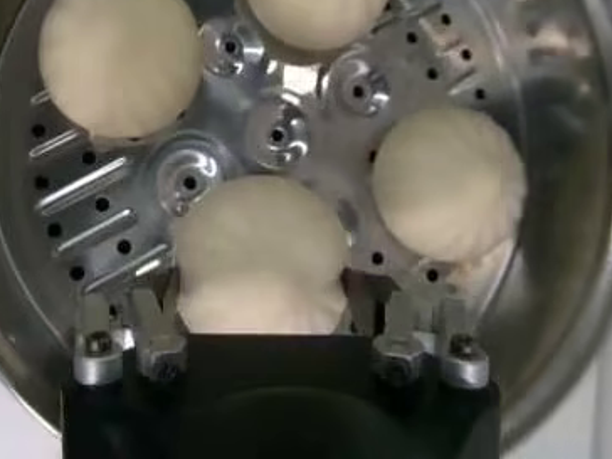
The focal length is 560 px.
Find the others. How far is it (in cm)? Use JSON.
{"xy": [121, 52], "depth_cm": 22.9}
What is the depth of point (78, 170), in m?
0.260
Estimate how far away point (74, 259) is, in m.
0.255
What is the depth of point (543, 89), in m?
0.265
